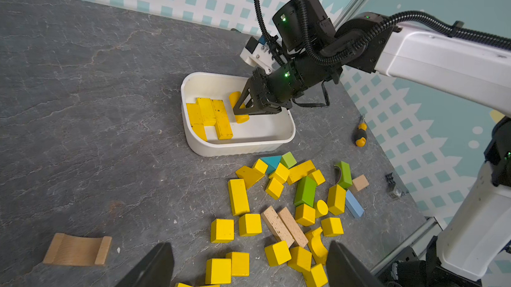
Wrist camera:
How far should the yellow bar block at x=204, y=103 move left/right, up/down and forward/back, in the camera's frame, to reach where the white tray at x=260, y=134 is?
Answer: 124 mm right / 62 mm down / 48 mm forward.
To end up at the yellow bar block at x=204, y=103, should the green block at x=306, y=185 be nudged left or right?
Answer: Left.
